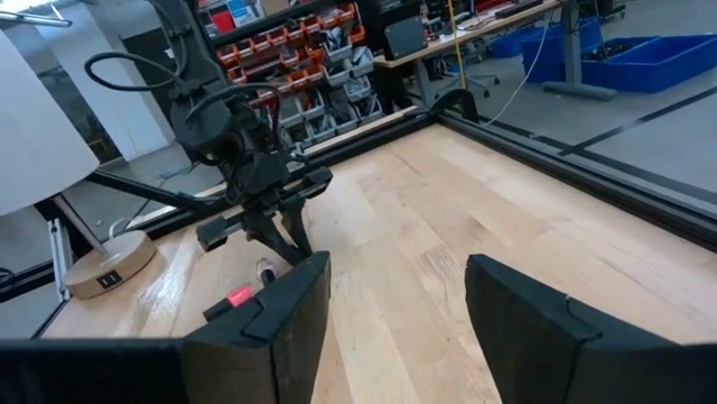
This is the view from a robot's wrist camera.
point (x=382, y=53) farther than point (x=179, y=295) by ... 183 centimeters
further back: point (x=459, y=164) or point (x=681, y=299) ... point (x=459, y=164)
point (x=552, y=370) camera range ... 6 centimeters
depth to point (x=490, y=134) ... 57 centimeters
point (x=653, y=173) z-depth ... 174 centimeters
